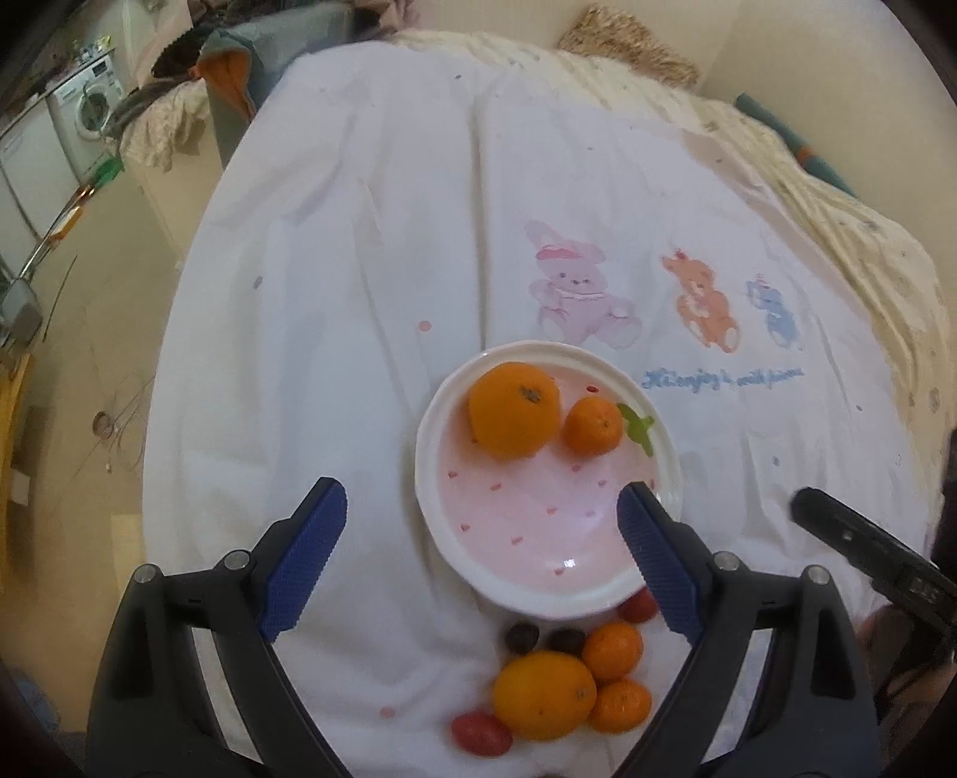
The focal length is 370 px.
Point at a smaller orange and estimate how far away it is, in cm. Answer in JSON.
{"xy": [613, 649], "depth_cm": 17.6}
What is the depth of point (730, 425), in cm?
29.9
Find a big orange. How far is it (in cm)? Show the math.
Position in the image: (513, 403)
Edge pixels: (509, 362), (518, 458)
Apparent span = √((518 − 509)² + (458 − 362)²) = 96 px
Physical span ≈ 6.3 cm
Distance from the camera = focal length × physical span / apparent span = 370 × 6.3 / 96 = 24.3 cm
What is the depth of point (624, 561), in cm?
22.3
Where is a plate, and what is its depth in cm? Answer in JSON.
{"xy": [530, 530], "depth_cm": 23.6}
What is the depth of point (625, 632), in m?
0.186
